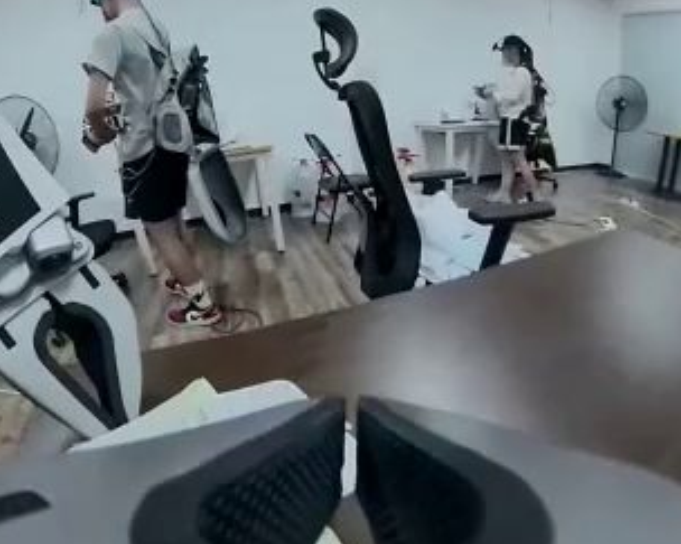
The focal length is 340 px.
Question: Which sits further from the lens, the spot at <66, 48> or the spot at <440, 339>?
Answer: spot at <66, 48>

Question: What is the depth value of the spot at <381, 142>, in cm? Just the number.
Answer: 75

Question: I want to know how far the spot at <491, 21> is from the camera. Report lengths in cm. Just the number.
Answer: 291

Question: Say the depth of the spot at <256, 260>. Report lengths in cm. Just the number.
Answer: 234

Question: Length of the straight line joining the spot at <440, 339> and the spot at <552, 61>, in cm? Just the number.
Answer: 473

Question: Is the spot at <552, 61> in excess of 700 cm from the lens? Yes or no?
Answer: no

